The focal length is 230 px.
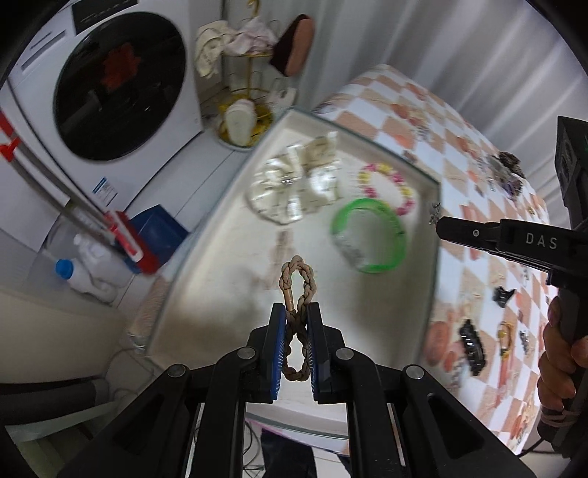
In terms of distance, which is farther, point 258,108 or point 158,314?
point 258,108

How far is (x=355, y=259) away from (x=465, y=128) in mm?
547

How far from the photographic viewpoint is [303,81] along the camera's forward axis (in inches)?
30.46

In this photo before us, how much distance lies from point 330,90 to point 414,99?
51.1 centimetres

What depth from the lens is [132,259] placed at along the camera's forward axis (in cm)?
54.7

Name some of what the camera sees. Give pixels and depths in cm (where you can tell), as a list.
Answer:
- white front-loading washing machine [121, 85]
- glossy cream fabric scrunchie [290, 191]: 19.6 cm
- translucent green plastic bangle [369, 235]
- shallow white tray [206, 294]: 18.0 cm

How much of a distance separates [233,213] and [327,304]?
0.12 metres

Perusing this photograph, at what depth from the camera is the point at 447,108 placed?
428mm

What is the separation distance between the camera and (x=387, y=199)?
0.805ft

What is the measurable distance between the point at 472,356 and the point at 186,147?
118.9 cm

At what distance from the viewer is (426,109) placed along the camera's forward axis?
0.38 m

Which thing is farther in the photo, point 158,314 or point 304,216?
point 304,216

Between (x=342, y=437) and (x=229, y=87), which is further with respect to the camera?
(x=229, y=87)

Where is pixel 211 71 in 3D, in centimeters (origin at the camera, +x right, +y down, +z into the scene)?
(-29.9, -63.3, 56.8)

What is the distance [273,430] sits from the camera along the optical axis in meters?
0.15

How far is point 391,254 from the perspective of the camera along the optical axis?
0.22 meters

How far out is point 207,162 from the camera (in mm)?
891

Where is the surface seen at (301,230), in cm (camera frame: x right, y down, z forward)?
(0.4, -2.0, 21.3)
